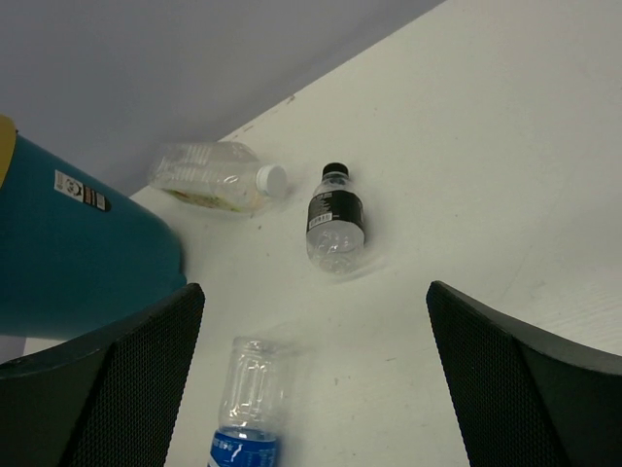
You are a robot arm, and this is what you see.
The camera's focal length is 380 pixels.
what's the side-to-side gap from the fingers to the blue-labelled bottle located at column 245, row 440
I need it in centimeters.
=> Left: 6.7 cm
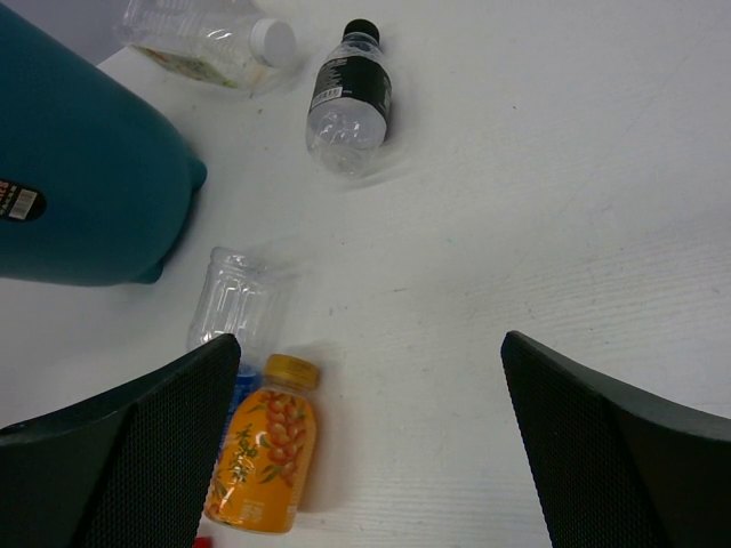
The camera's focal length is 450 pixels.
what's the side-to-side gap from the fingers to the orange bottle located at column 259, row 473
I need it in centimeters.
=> Left: 7.4 cm
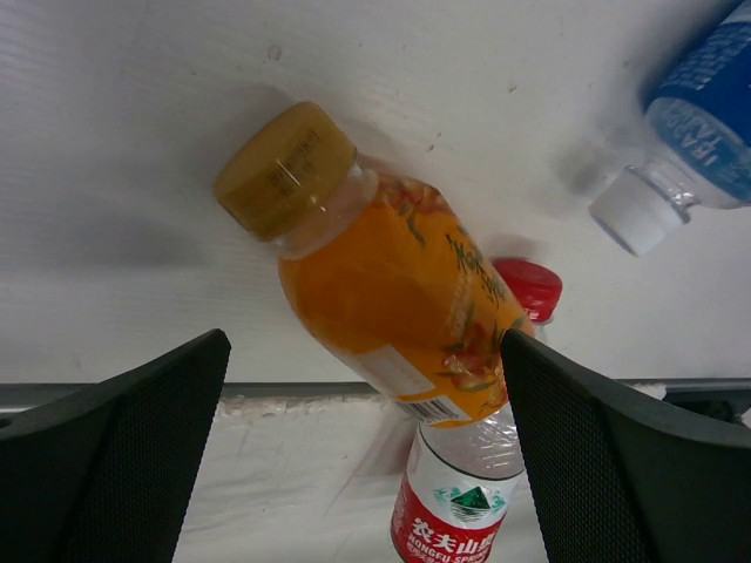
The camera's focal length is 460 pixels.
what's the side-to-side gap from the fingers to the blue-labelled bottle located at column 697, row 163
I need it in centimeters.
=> Right: 13.1 cm
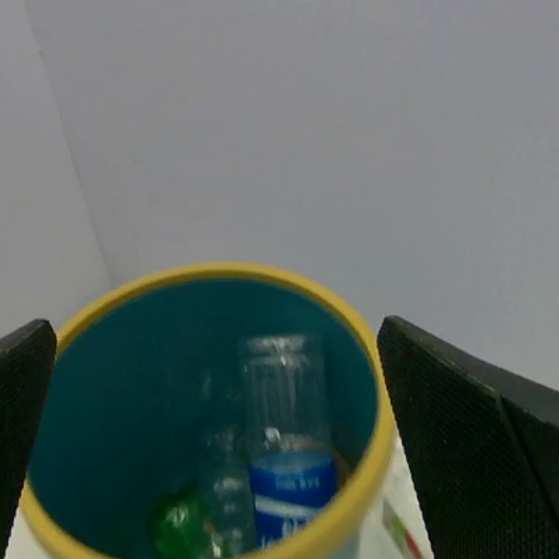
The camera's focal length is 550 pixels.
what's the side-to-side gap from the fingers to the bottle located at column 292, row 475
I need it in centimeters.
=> Right: 5.1 cm
